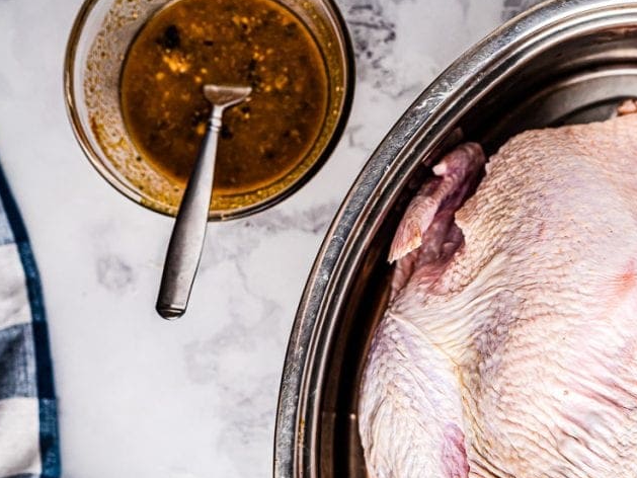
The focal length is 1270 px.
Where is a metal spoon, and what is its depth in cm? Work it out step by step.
Location: (194, 210)
Edges: (167, 317), (226, 85)
Apparent span = √((226 - 167)² + (317 - 85)²) = 239 px
Real span ≈ 13.0 cm
Distance = focal length · real span / apparent span = 1270 · 13.0 / 239 = 69.1 cm
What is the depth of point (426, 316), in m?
0.656
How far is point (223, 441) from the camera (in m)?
0.763
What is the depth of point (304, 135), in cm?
72.3
